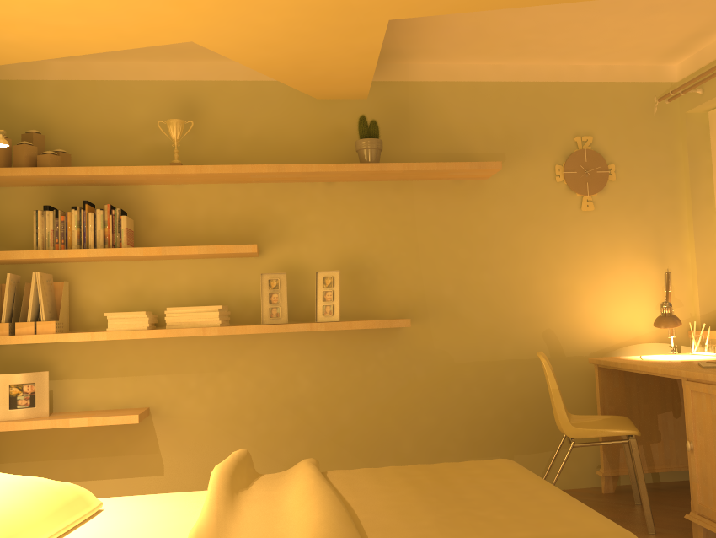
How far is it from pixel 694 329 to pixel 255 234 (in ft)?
7.98

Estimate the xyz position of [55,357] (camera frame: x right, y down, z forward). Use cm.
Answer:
(-154, 45, 388)

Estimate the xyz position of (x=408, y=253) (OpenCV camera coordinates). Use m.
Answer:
(0.28, -0.09, 4.10)

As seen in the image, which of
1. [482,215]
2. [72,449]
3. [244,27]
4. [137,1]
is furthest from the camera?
[482,215]

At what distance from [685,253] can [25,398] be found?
3.62m

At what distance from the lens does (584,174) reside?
421 centimetres

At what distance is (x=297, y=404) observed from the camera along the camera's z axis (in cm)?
399

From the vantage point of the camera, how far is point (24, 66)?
13.0 ft

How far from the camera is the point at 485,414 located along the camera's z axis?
4092 mm

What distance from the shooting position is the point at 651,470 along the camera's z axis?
13.0 ft

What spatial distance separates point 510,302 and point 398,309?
629 millimetres

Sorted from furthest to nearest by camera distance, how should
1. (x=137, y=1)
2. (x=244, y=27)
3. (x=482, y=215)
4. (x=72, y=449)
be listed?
(x=482, y=215)
(x=72, y=449)
(x=244, y=27)
(x=137, y=1)

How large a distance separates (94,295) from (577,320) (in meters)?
2.62

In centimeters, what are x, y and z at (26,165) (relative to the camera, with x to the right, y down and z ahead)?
(-161, -50, 367)

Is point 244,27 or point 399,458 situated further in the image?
point 399,458

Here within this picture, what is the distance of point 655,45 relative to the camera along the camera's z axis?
3.98 metres

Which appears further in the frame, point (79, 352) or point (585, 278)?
point (585, 278)

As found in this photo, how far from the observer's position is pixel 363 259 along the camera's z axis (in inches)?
161

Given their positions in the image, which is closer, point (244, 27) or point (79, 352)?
point (244, 27)

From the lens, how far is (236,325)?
3877 millimetres

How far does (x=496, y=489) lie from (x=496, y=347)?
1.74m

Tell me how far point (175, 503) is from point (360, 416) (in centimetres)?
154

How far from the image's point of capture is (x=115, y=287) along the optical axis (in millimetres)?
3936
